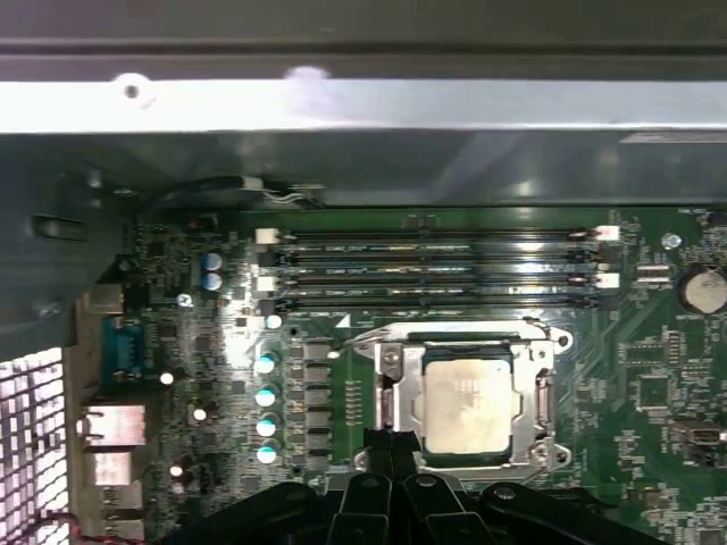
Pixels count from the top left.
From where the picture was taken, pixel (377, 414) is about 209 mm away.
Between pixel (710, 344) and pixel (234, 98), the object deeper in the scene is pixel (710, 344).
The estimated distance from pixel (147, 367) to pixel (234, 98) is 186 mm.
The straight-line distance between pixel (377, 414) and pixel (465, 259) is 83 mm.
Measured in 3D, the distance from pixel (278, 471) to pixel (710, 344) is 218 mm.
